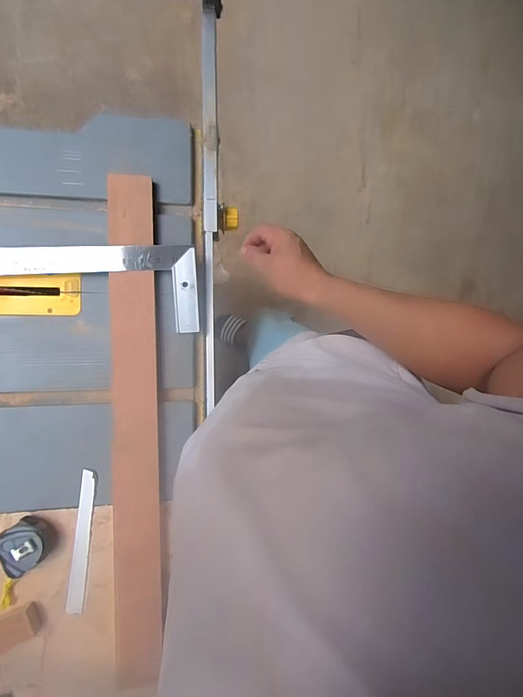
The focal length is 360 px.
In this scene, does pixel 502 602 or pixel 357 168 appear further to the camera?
pixel 357 168

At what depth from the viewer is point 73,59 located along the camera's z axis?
55.58 inches

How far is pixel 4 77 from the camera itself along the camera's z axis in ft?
4.546

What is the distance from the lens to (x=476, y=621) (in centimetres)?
13.9

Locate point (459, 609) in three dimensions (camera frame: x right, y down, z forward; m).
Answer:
(0.079, 0.103, 0.144)

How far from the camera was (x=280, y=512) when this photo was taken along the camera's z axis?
233 mm

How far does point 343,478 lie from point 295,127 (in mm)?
1490

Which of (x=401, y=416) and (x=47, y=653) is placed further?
(x=47, y=653)

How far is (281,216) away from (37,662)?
4.688 feet

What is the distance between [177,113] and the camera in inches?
57.32

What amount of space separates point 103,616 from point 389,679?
0.574 m

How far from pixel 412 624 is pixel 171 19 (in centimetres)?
185.2

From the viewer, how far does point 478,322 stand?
1.205 ft

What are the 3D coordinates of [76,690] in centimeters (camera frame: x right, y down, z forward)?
(-28.0, 51.6, 54.7)

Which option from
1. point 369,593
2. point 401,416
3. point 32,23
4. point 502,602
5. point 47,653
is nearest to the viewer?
point 502,602

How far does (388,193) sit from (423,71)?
21.02 inches

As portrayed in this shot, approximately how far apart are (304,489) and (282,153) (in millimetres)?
1458

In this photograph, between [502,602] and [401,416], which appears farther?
[401,416]

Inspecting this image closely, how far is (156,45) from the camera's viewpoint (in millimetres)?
1397

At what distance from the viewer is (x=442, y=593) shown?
0.491ft

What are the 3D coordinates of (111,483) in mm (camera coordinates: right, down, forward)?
(-229, 205, 552)

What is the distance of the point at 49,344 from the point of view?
1.810 ft

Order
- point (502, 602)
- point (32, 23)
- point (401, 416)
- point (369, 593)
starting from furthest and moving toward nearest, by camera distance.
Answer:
point (32, 23), point (401, 416), point (369, 593), point (502, 602)
